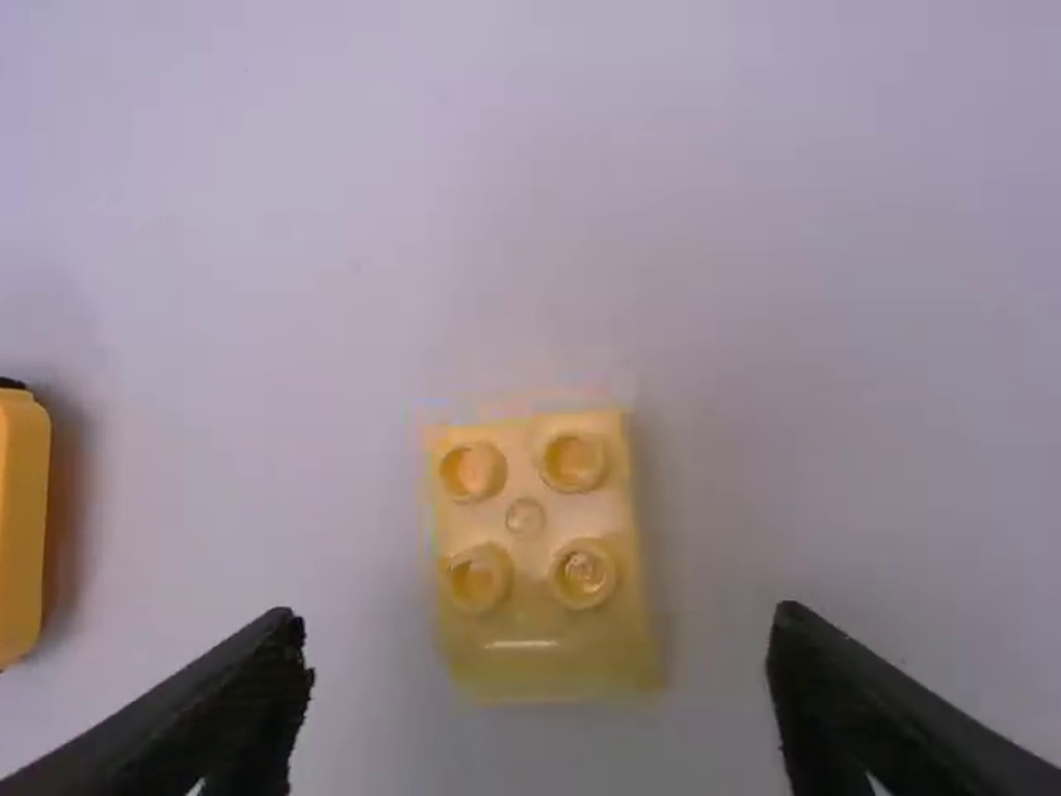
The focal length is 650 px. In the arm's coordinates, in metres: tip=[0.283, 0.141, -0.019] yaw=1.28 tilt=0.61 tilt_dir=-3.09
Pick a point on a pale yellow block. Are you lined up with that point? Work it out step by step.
Pale yellow block: pixel (534, 556)
Spot straight below the gripper: (538, 642)
Gap right in the image: about 0.000 m
Gap up in the image: about 0.013 m
Image right, in the arm's axes = (cos(yaw), sin(yaw)) = (cos(1.28), sin(1.28)) = (0.287, 0.958)
Image up, in the arm's axes = (-sin(yaw), cos(yaw)) = (-0.958, 0.287)
Move = gap right * image right + gap up * image up = 0.000 * (0.287, 0.958) + 0.013 * (-0.958, 0.287) = (-0.012, 0.004) m
New position = tip + move = (0.283, 0.141) + (-0.012, 0.004) = (0.271, 0.145) m
Length of the move = sqrt((-0.012)^2 + 0.004^2) = 0.013 m
Lined up (within 0.02 m)? 0.013 < 0.02, so yes
